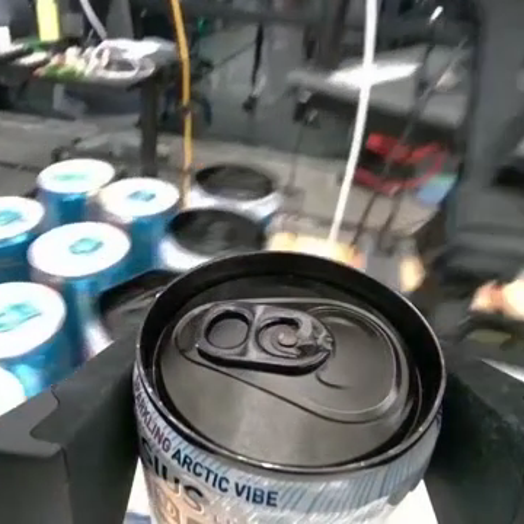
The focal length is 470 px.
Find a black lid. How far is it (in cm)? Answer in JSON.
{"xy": [211, 232], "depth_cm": 24.1}
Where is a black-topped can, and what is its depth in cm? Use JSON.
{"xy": [290, 376], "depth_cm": 8.0}
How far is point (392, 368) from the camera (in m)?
0.083
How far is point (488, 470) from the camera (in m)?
0.069
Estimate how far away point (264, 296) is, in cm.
9.5
